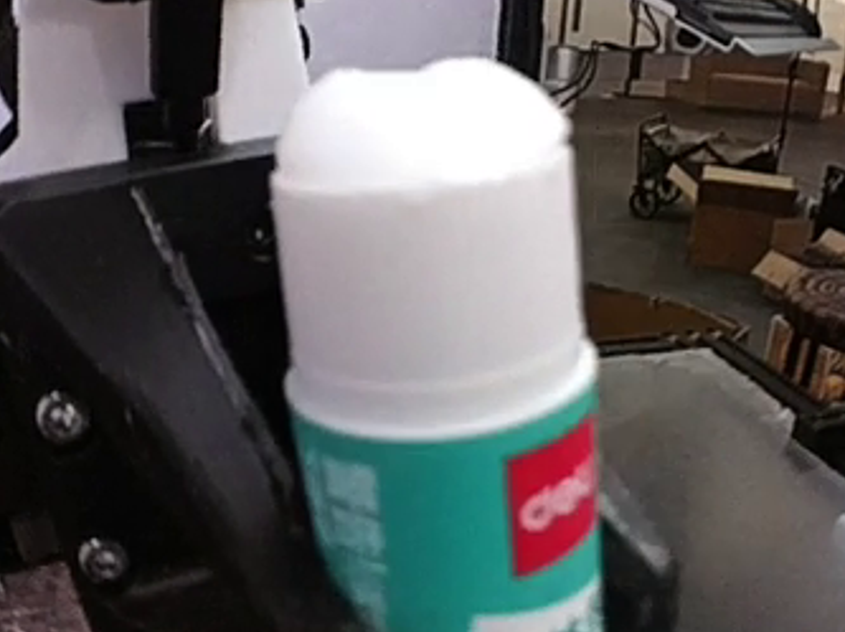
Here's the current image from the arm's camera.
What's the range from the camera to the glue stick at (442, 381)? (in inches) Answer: I'd estimate 2.2 in.
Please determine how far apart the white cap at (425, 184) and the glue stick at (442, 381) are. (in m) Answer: Roughly 0.013 m in a straight line.
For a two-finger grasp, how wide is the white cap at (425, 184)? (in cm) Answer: Roughly 2.0 cm.
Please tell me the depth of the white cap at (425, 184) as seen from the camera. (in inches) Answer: Estimated at 2.1 in.
